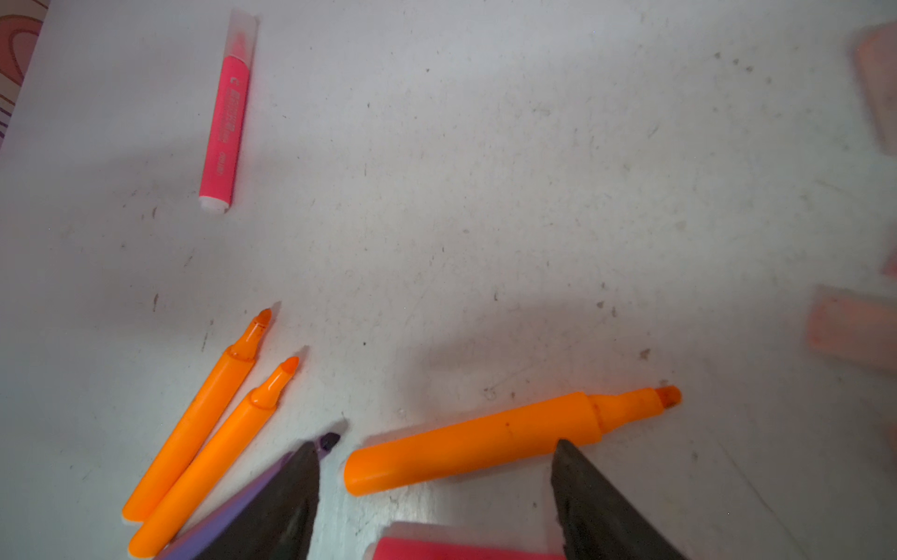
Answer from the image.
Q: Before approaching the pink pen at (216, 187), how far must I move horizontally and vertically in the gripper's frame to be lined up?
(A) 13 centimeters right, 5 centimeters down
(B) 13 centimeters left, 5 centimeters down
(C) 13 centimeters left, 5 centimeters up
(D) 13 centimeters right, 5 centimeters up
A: C
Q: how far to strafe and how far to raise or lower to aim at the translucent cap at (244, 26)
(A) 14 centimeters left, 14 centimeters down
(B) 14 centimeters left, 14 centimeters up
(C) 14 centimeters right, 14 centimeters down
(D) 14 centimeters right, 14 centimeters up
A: B
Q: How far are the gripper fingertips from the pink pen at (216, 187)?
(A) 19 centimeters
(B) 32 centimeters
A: A
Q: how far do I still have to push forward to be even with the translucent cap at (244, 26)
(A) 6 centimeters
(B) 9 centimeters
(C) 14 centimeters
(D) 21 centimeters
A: D
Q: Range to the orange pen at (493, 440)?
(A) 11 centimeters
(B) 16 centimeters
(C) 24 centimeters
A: A
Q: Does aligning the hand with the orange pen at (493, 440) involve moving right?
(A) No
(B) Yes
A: B
